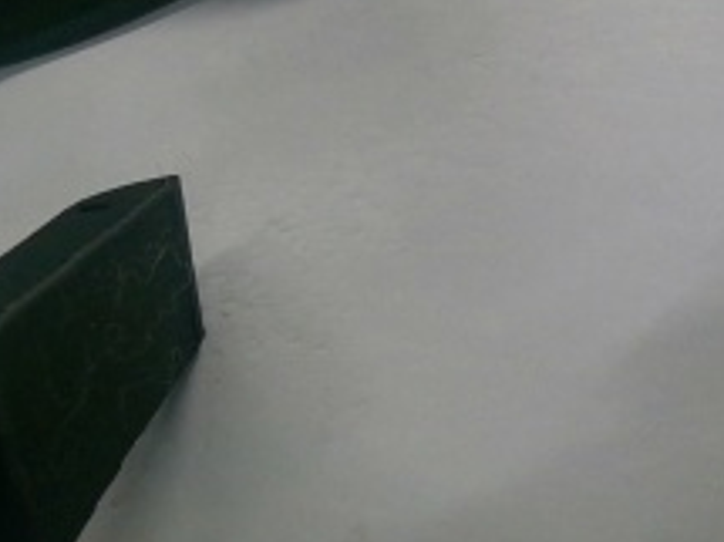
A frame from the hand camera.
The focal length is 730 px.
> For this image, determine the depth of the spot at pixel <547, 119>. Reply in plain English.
The camera's distance to the spot at pixel <547, 119> comes out to 11.0 centimetres.
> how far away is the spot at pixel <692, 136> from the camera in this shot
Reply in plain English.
The depth of the spot at pixel <692, 136> is 10.6 centimetres.
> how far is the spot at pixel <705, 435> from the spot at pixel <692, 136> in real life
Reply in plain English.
A string stretched from the spot at pixel <692, 136> to the spot at pixel <705, 435> would measure 4.6 centimetres.
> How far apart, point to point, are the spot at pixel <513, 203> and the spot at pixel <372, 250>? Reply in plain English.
The direct distance between the spot at pixel <513, 203> and the spot at pixel <372, 250> works out to 2.2 centimetres.
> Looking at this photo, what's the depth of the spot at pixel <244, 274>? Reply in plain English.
Measured from the camera, the spot at pixel <244, 274> is 10.6 centimetres away.
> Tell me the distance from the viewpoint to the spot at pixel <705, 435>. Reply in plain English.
The estimated depth of the spot at pixel <705, 435> from the camera is 9.0 centimetres.
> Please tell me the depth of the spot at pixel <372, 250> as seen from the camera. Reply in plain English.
The camera's distance to the spot at pixel <372, 250> comes out to 10.5 centimetres.
